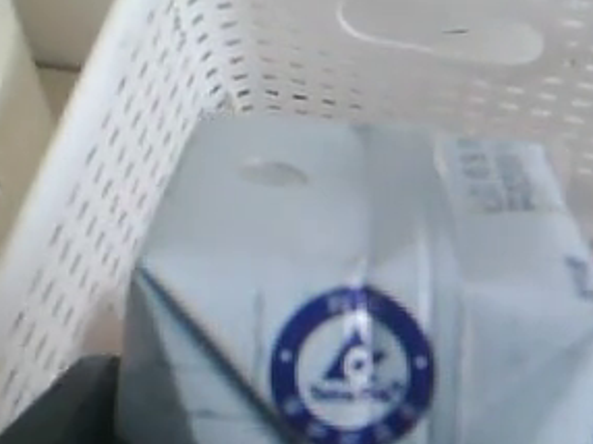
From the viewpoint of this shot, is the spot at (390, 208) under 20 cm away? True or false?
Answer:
true
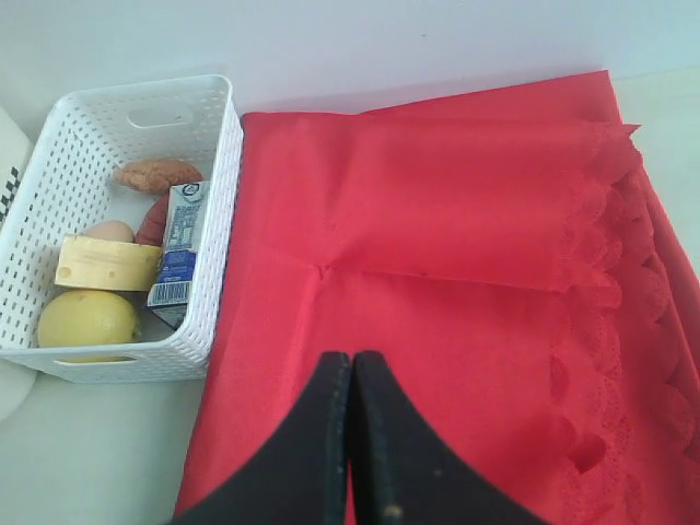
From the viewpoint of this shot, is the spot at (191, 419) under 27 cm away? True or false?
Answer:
false
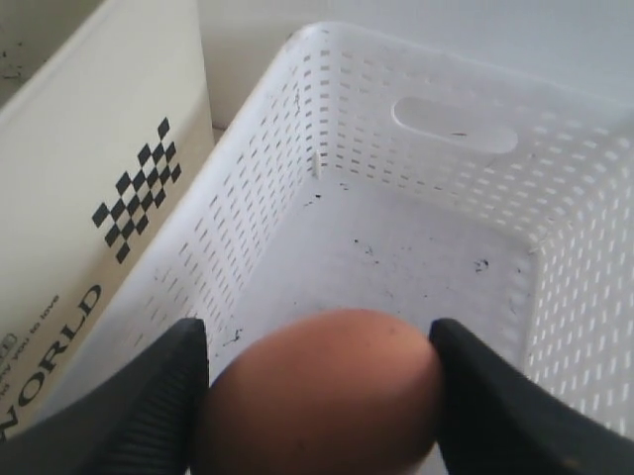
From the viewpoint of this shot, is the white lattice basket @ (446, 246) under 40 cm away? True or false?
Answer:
true
